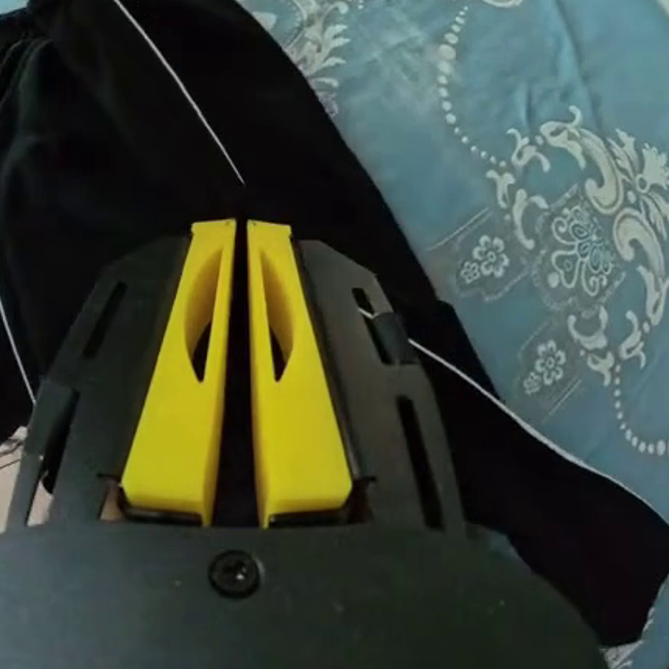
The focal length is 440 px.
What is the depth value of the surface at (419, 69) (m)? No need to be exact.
Depth: 0.38 metres.
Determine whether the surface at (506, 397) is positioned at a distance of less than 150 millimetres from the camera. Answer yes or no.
no
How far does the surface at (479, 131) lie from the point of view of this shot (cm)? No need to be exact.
Approximately 39 centimetres.
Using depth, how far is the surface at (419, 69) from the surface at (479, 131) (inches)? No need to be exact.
It comes to 3 inches.
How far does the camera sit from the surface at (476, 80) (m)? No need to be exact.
Its depth is about 0.39 metres.
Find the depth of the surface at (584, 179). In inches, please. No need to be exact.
The camera is 16 inches from the surface at (584, 179).
